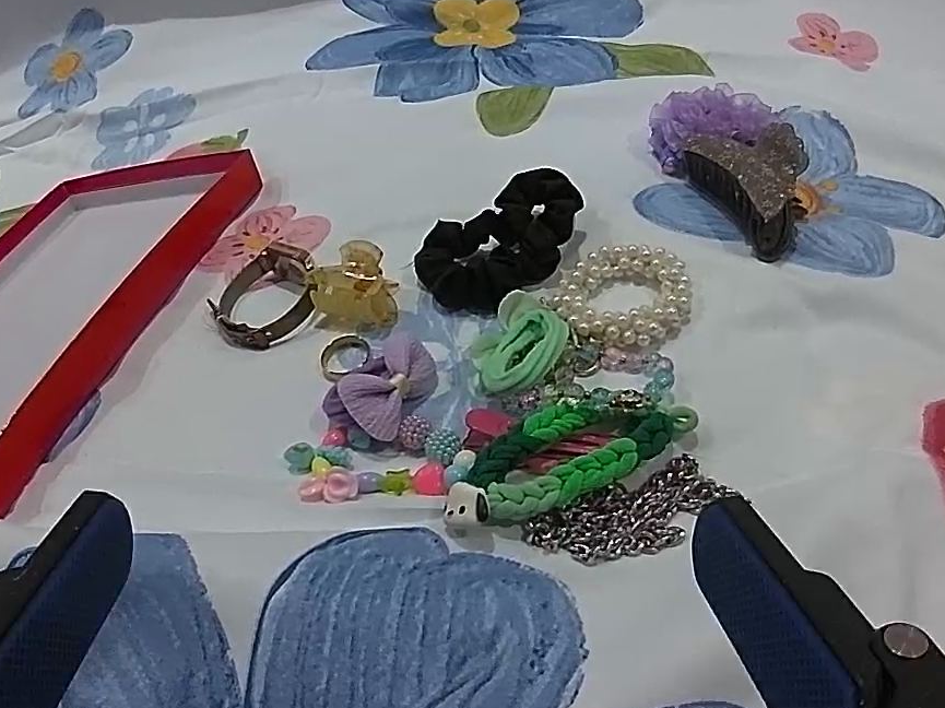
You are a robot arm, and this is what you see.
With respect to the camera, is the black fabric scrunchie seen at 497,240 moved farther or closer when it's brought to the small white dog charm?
Closer.
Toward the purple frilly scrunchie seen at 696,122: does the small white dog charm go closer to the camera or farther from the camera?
Farther.
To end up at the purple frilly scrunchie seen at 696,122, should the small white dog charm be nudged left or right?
Right.
